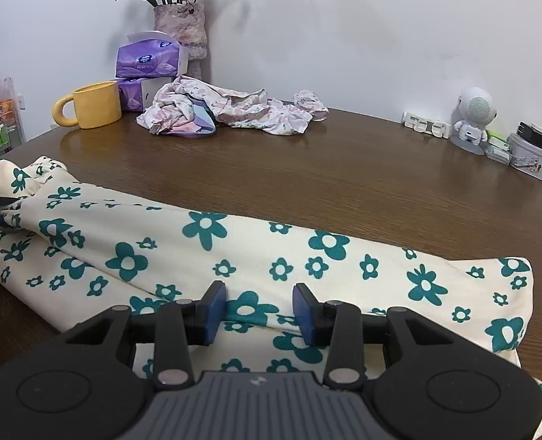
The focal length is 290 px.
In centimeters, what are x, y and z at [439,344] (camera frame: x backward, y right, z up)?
(-6.7, 4.8, -3.5)

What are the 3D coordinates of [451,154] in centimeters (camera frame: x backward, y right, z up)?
(-44.5, 32.6, 11.8)

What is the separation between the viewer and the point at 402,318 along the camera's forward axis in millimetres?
84

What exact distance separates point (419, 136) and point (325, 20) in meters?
0.32

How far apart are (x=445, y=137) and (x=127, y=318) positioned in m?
0.64

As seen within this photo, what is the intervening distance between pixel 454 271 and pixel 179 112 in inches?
16.66

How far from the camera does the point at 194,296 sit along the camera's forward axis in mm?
160

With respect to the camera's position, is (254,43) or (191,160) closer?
(191,160)

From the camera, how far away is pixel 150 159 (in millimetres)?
340

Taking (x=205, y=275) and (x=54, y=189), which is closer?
(x=205, y=275)

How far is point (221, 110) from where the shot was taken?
42.2 cm

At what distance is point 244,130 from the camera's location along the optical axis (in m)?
0.44

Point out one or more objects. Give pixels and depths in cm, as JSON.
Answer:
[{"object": "crumpled pink floral garment", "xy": [229, 110], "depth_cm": 42.5}, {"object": "yellow mug", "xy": [93, 105], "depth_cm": 44.0}, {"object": "flower vase", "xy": [185, 34], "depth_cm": 54.6}]

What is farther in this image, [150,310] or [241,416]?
[150,310]

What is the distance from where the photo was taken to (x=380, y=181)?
1.057ft

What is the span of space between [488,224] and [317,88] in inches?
19.31

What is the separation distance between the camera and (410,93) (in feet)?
1.78

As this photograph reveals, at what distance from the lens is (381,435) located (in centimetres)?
3.7
